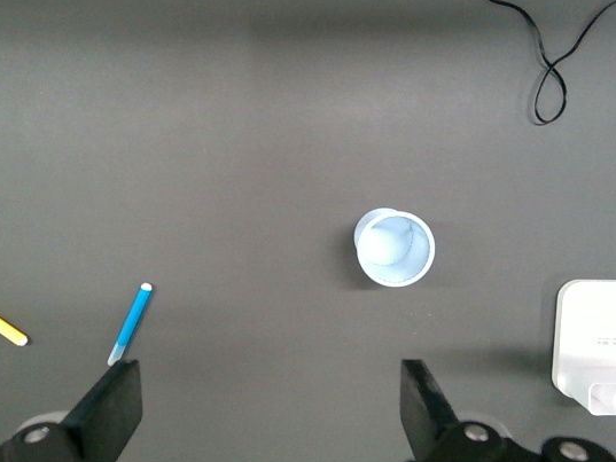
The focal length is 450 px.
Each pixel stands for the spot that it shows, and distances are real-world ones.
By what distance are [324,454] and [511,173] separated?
485 mm

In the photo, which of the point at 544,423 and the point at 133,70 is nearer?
the point at 133,70

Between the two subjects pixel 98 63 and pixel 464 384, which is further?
pixel 464 384

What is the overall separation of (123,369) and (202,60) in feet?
1.755

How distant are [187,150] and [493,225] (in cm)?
43.6

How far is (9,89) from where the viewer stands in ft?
1.942

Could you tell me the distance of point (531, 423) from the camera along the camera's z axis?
0.661 meters

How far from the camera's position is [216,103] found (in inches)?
23.51

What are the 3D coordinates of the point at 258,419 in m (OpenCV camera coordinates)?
(-0.073, 0.278, 0.658)

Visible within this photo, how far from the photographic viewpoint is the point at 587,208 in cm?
62.0

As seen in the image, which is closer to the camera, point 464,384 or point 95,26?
point 95,26

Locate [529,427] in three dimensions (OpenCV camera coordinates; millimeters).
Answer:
(322, 286, 662)

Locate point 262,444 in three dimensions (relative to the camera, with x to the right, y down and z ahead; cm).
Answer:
(-6.9, 31.7, 66.3)

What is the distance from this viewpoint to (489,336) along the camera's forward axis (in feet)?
2.110

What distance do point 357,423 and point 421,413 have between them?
0.584 meters

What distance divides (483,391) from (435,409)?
60.7cm

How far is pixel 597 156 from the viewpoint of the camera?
61.0 cm

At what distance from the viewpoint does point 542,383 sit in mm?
653

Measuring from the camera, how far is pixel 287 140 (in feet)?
1.983

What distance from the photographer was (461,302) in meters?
0.636

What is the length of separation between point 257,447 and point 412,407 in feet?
1.975
